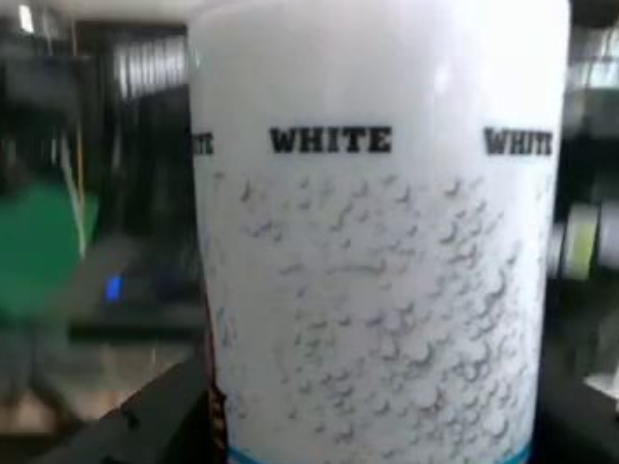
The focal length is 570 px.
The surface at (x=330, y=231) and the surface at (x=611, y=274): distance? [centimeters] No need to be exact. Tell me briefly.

Going straight from the surface at (x=330, y=231) to the surface at (x=611, y=274) covers 295 cm.

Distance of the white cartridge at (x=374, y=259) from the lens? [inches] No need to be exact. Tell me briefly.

The camera sees the white cartridge at (x=374, y=259) at a depth of 2 in.

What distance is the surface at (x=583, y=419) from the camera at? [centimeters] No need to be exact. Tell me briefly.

Along the camera's viewing axis, the surface at (x=583, y=419) is 7 cm out.

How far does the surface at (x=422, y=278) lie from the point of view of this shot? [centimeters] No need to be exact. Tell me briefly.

The surface at (x=422, y=278) has a depth from the camera of 6 cm.

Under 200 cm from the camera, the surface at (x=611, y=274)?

no

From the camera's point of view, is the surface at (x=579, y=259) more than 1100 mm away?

yes

